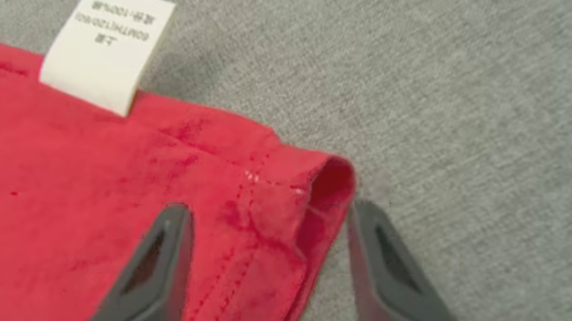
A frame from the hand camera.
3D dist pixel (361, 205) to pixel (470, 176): 0.03 m
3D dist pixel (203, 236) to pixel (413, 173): 0.05 m
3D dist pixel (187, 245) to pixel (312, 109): 0.05 m
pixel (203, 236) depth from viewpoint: 0.12 m
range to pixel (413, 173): 0.12 m
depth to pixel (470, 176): 0.11 m
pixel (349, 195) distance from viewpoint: 0.12 m
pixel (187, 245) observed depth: 0.10 m
